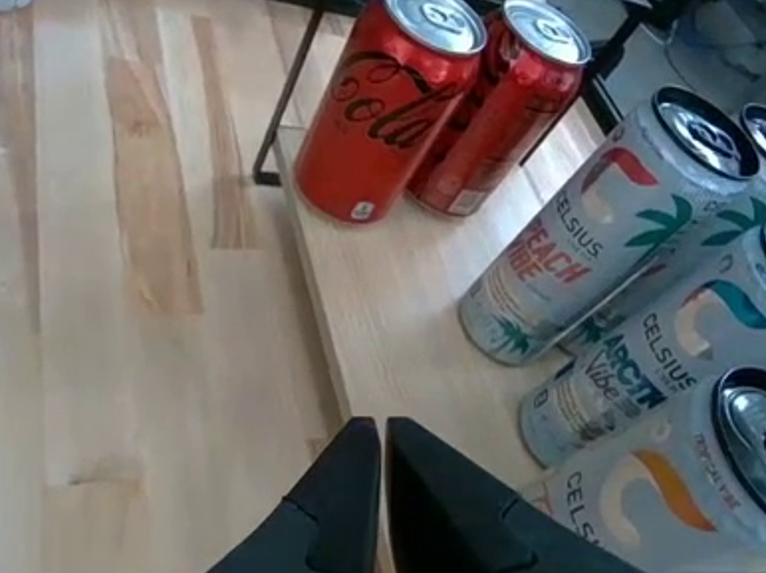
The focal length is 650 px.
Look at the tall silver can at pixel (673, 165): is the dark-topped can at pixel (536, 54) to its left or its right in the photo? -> left
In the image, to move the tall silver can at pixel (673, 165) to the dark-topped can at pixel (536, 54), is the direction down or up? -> up
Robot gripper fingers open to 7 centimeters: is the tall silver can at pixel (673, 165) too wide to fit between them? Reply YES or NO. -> NO
